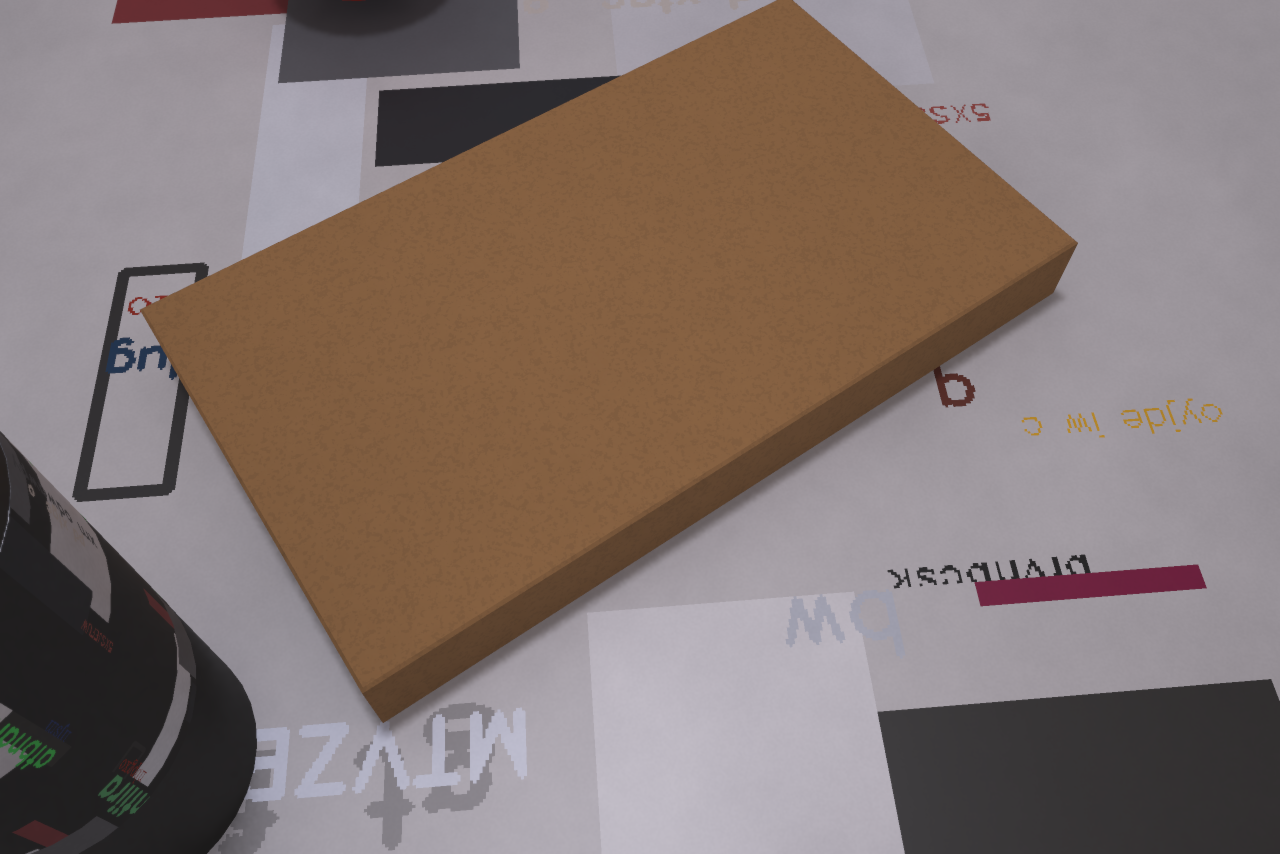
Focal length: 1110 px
Let me know the depth of pixel [502, 86].
36.4 centimeters from the camera.
is pixel [1186, 7] nearer to camera compared to the box located at [593, 335]
Nope.
What is the distance between the camera and pixel [382, 306]?
It's 28.9 centimeters away.
Which is further off, pixel [930, 22] or pixel [641, 194]?
I'd go with pixel [930, 22].
camera to pixel [113, 474] distance pls
The camera is 29.0 centimeters from pixel [113, 474].
How far does pixel [641, 194] sit from pixel [540, 159]?
Roughly 3.2 centimeters.
